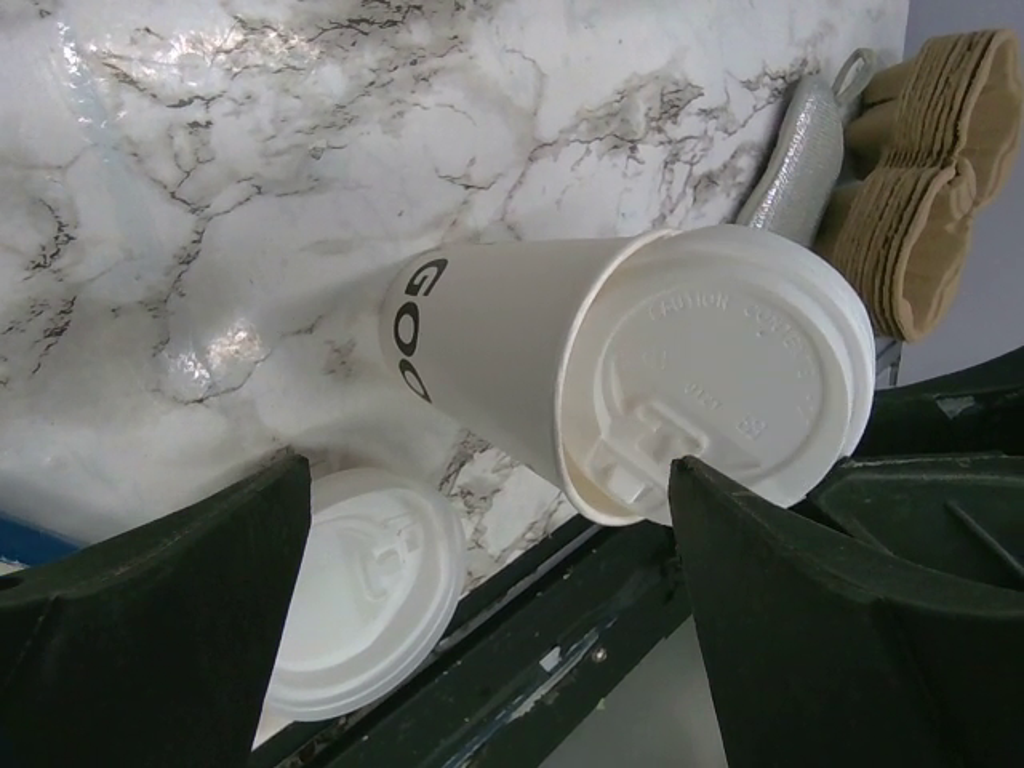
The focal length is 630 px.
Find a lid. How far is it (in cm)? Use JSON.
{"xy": [378, 588], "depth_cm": 25.3}
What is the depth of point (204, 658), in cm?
9.8
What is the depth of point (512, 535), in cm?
32.8
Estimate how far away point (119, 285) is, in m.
0.182
